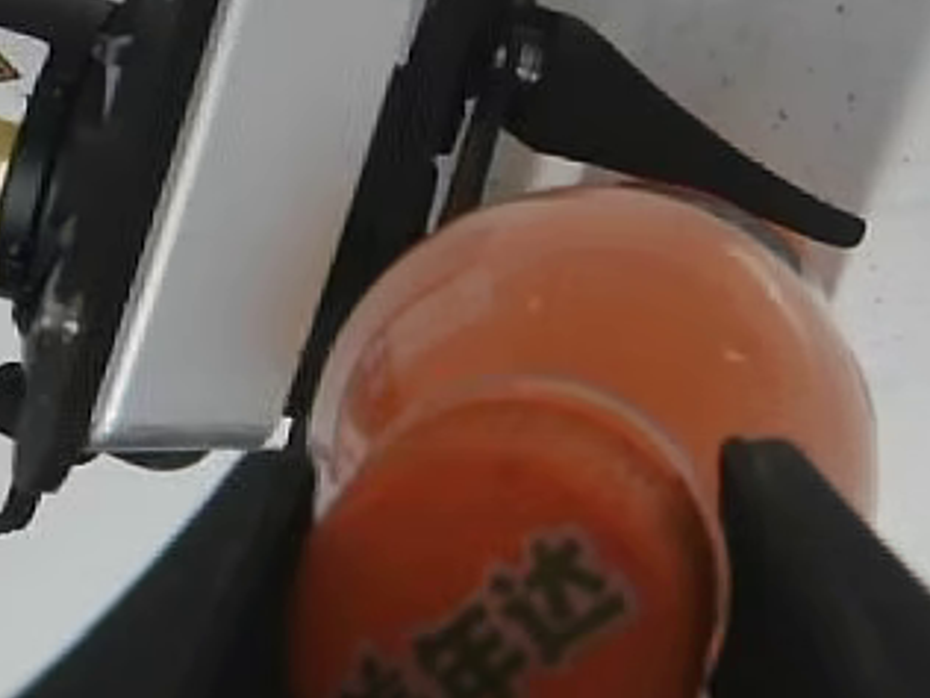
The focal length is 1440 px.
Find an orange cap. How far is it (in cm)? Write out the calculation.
Pixel: (513, 584)
Opposite edges: (305, 562), (701, 677)
Size in pixels = √((701 - 305)² + (677 - 562)²) = 412 px
Actual size ≈ 2.7 cm
Depth = focal length · actual size / size in pixels = 1440 · 2.7 / 412 = 9.4 cm
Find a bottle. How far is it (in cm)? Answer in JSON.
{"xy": [525, 334], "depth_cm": 12.2}
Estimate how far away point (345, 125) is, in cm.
17.4
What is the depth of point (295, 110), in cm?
17.0
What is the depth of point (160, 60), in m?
0.170
